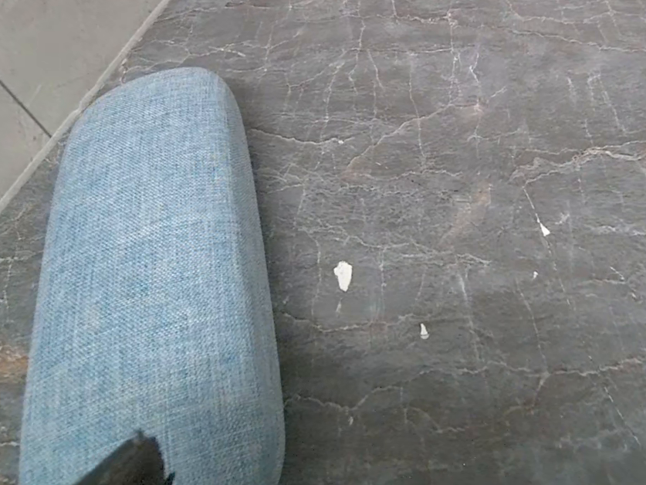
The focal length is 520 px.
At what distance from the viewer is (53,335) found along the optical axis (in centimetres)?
15.8

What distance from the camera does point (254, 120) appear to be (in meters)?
0.23

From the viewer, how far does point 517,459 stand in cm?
14.2

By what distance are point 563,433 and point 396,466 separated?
0.05 m

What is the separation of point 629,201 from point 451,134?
0.07 m

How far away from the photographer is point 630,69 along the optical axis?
19.3 cm

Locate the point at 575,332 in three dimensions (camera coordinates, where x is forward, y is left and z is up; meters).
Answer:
(0.152, -0.078, -0.026)

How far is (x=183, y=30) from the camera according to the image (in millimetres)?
278

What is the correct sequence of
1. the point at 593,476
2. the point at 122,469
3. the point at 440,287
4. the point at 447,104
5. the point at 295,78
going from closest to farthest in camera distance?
the point at 122,469 → the point at 593,476 → the point at 440,287 → the point at 447,104 → the point at 295,78

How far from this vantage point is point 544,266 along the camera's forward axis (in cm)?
16.4

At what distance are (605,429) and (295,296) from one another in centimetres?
10.2

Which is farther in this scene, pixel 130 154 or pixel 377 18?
pixel 377 18

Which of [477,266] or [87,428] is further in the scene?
[477,266]

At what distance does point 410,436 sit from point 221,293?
0.213 feet

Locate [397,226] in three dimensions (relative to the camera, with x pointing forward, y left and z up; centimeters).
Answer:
(18.6, -2.8, 0.6)

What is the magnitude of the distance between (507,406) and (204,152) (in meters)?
0.12

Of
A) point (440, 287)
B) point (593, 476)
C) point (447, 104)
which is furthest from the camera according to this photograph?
point (447, 104)

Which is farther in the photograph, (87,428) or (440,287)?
(440,287)

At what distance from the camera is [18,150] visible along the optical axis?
0.31m

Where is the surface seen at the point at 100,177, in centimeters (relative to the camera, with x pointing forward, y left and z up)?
(18.2, 6.9, 2.1)

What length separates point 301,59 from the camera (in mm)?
243

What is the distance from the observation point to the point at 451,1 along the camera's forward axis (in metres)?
0.24

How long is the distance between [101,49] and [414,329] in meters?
0.28
